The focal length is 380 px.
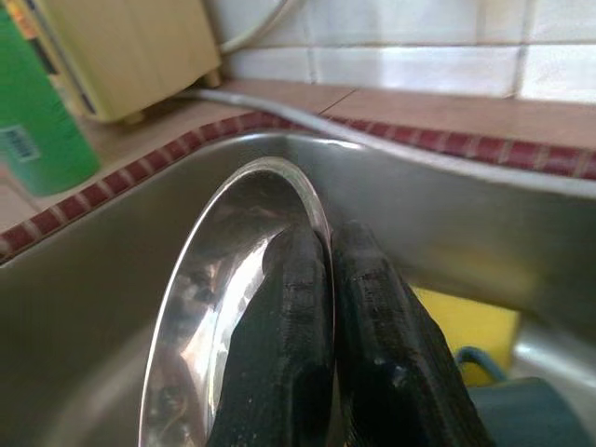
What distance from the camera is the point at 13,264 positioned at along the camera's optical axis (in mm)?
254

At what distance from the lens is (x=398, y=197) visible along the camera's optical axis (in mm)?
273

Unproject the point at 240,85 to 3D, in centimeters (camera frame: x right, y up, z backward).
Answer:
(-6.4, 14.8, -41.7)

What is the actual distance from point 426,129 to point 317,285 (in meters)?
0.221

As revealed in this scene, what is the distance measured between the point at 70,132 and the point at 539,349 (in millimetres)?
375

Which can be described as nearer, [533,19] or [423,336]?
[423,336]

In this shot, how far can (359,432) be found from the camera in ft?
0.205

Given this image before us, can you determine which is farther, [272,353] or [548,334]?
[548,334]

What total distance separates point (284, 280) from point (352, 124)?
24.1 cm

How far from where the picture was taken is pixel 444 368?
58 millimetres

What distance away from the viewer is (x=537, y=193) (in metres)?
0.202

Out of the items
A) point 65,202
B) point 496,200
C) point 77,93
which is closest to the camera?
point 496,200

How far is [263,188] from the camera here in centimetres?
15.7

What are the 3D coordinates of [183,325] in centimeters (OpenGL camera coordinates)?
(-6.2, -5.8, -20.4)

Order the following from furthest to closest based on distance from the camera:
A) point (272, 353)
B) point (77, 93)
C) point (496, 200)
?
point (77, 93)
point (496, 200)
point (272, 353)

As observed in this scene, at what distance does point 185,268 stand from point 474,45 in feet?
0.821

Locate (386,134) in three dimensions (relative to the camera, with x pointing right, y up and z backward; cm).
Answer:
(6.3, 6.0, -26.9)

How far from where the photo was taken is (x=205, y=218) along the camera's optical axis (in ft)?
0.608

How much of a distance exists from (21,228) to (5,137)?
66 millimetres

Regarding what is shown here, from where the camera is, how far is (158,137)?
34.4 centimetres

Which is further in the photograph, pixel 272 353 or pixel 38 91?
pixel 38 91

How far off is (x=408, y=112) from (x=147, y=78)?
9.58 inches

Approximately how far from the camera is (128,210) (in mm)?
304
